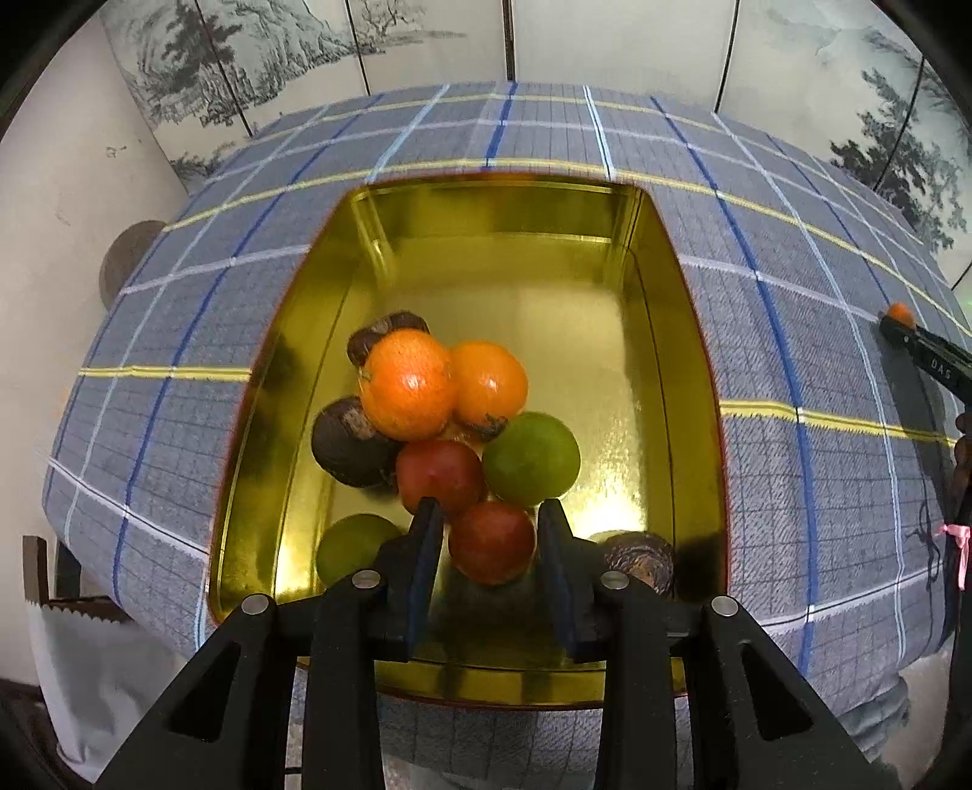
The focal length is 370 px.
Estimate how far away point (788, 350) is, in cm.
17.4
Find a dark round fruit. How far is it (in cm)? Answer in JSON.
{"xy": [349, 448], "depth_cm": 13.6}
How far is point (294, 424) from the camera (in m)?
0.164
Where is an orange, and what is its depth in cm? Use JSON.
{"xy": [406, 385], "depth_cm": 12.2}
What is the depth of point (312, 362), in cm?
17.8
